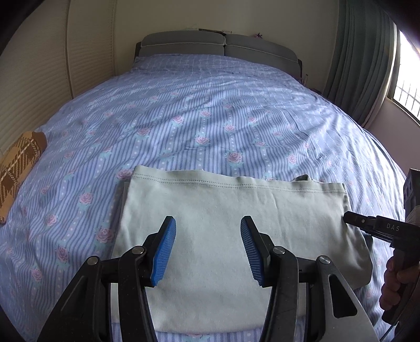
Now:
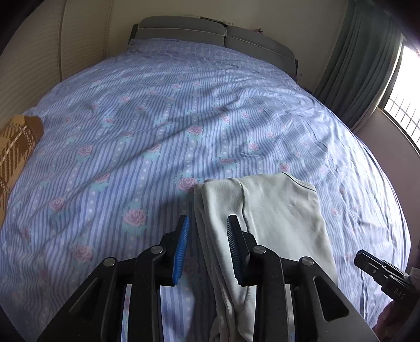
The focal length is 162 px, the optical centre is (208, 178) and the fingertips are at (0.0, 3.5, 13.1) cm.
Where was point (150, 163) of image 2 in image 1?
[104, 159]
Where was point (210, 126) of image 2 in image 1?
[159, 126]
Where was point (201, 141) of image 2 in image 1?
[147, 140]
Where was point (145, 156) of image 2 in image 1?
[99, 155]
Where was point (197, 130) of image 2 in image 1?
[144, 131]
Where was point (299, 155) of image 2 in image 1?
[261, 145]
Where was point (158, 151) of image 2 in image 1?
[110, 151]
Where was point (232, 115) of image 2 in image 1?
[188, 115]
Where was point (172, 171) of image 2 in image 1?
[118, 165]
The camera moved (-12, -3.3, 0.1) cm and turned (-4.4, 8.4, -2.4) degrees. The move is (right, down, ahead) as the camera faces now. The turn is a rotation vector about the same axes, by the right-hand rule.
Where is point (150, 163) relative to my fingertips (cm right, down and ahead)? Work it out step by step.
In image 1: (104, 159)
Lens distortion: too large to triangulate
Estimated depth: about 18.2 cm
Right of the camera: about -6.8 cm
Down from the camera: about -1.8 cm
From the fingertips = (right, down, depth) - fingertips = (-6.8, -1.8, 18.2) - (0.0, 3.5, 13.1) = (-6.8, -5.3, 5.1) cm
Would the fingertips close on that exact spot? no
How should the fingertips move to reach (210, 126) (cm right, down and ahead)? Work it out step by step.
In image 1: (159, 126)
Lens distortion: small
Corrected for the turn = (159, 126) rotated by (4.4, -8.4, 2.4) degrees = (132, 106)
Parallax in x = 132 - 210 = -78 px
Pixels from centre = 132 - 208 = -76 px
Depth = (focal length * move right - pixels from centre * move ahead) / parallax = (162 * (-12) - (-76) * 0.1) / (-78) = (-1944 - (-7.6)) / (-78) = -1936.4 / (-78) = 24.8 cm
Right of the camera: about 0.4 cm
Down from the camera: about -8.3 cm
From the fingertips = (right, down, depth) - fingertips = (0.4, -8.3, 24.8) - (0.0, 3.5, 13.1) = (0.4, -11.8, 11.7) cm
Would the fingertips close on that exact spot? no
